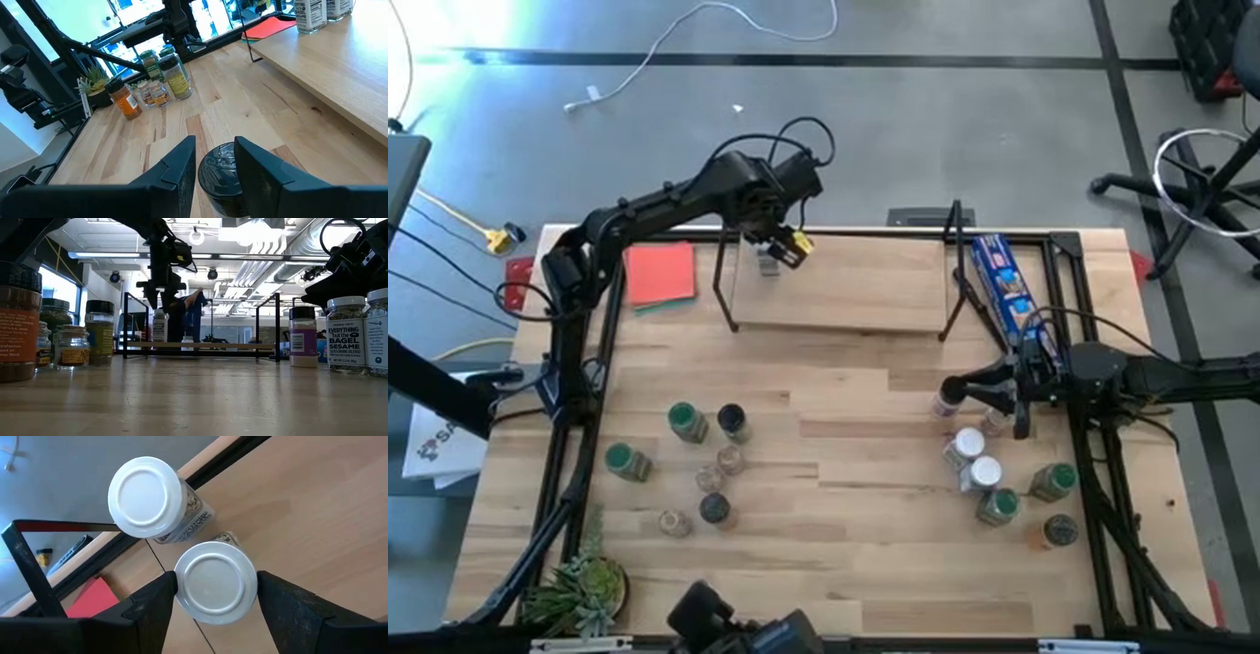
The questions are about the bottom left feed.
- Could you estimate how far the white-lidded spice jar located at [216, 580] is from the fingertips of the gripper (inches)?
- My estimate: 0.3in.
